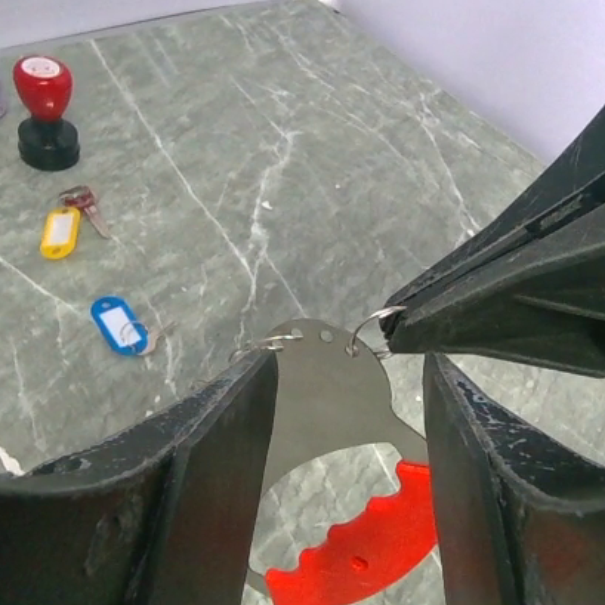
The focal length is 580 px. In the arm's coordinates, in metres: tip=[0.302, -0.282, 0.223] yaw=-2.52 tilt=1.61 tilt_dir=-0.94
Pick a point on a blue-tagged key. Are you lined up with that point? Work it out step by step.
Blue-tagged key: pixel (124, 333)
Spot straight below the gripper: (341, 431)
Error right in the picture ≈ -0.102 m
Error up in the picture ≈ 0.139 m
Picture right, in the arm's axes = (cos(yaw), sin(yaw)) = (cos(-2.52), sin(-2.52)) = (-0.813, -0.582)
Picture up, in the arm's axes = (-sin(yaw), cos(yaw)) = (0.582, -0.813)
Move = error right × picture right + error up × picture up = -0.102 × (-0.813, -0.582) + 0.139 × (0.582, -0.813) = (0.164, -0.054) m
Target = tip + move = (0.302, -0.282) + (0.164, -0.054) = (0.466, -0.336) m
Length of the move = √(0.164² + (-0.054)²) = 0.173 m
Lined up (within 0.02 m)? 0.173 ≥ 0.02, so no
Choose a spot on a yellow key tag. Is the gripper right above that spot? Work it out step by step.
Yellow key tag: pixel (58, 240)
Spot straight below the gripper: (341, 431)
Error right in the picture ≈ -0.163 m
Error up in the picture ≈ 0.202 m
Picture right, in the arm's axes = (cos(yaw), sin(yaw)) = (cos(-2.52), sin(-2.52)) = (-0.813, -0.582)
Picture up, in the arm's axes = (-sin(yaw), cos(yaw)) = (0.582, -0.813)
Move = error right × picture right + error up × picture up = -0.163 × (-0.813, -0.582) + 0.202 × (0.582, -0.813) = (0.250, -0.069) m
Target = tip + move = (0.302, -0.282) + (0.250, -0.069) = (0.552, -0.351) m
Length of the move = √(0.250² + (-0.069)²) = 0.259 m
Lined up (within 0.02 m)? 0.259 ≥ 0.02, so no
